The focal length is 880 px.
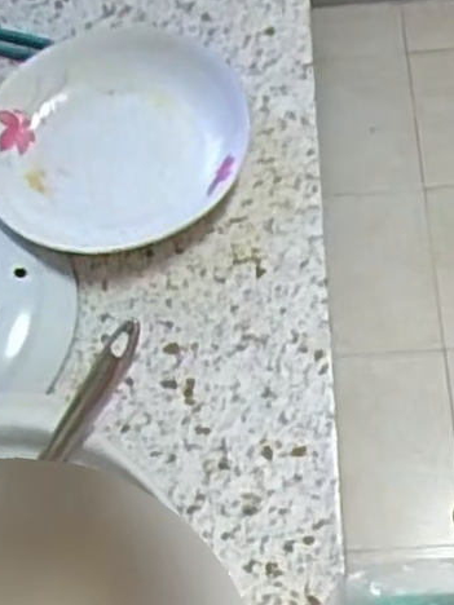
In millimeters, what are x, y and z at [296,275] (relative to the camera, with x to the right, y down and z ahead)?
(42, -16, 533)

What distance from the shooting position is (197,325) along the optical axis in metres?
0.526

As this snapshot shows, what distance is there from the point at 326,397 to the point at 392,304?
2.886 feet

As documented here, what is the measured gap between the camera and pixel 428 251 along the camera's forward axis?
1399 mm

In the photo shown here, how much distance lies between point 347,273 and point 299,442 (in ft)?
3.014

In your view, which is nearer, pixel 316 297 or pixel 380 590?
pixel 380 590

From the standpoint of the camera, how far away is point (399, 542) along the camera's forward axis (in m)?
1.187

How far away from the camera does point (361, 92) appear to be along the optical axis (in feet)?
5.061

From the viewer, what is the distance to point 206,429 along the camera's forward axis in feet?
1.626

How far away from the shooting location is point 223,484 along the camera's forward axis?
1.572 feet

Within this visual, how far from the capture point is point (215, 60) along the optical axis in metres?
0.603

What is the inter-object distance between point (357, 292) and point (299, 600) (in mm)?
948

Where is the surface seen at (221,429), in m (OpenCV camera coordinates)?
(-0.003, 0.071, 0.494)

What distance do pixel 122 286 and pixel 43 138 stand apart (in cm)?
12.3

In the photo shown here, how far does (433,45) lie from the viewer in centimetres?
156.3

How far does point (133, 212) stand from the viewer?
555mm

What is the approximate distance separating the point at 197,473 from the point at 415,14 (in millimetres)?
1319

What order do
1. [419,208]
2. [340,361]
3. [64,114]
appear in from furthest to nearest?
1. [419,208]
2. [340,361]
3. [64,114]

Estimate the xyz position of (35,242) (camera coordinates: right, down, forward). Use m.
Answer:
(-0.112, -0.035, 0.531)

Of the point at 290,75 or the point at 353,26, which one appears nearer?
the point at 290,75

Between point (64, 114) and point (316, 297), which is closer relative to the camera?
point (316, 297)

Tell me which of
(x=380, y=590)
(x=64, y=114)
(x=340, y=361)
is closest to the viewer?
(x=380, y=590)

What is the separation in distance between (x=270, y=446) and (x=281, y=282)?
103 millimetres
